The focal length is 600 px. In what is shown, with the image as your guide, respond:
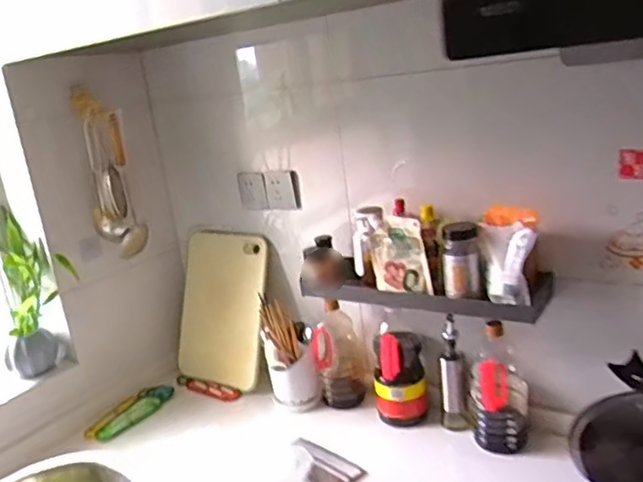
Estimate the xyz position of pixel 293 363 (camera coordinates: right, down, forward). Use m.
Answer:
(-0.063, 0.275, 1.347)

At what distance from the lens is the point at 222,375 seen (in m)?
1.59

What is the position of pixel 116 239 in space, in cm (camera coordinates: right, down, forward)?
(-49.1, -0.5, 143.2)

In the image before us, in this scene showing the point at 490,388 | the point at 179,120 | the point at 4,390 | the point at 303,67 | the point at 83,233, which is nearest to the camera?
the point at 490,388

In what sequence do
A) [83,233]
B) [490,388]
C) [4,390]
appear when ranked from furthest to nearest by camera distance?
[83,233], [4,390], [490,388]

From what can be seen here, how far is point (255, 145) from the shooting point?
214.2 centimetres

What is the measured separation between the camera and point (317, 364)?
1.36 metres

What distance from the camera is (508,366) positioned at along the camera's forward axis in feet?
3.71

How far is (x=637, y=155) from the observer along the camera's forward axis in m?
0.97

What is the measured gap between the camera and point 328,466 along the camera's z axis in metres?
1.15

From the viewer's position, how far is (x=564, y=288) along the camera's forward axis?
3.630ft

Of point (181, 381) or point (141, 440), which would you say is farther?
point (181, 381)

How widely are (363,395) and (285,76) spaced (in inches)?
49.29

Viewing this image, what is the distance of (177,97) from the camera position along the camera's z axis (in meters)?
1.65

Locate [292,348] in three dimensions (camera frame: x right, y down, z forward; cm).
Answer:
(-6.5, 24.4, 136.1)

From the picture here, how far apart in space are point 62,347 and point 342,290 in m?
0.70

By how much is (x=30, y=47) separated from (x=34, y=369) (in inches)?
28.72

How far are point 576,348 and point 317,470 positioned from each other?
56.0cm

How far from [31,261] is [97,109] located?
0.39 meters

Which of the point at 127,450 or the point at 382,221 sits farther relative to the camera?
the point at 127,450

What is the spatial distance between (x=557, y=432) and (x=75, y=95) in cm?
130.0

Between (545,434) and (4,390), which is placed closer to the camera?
(545,434)

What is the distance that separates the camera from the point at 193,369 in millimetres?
1643
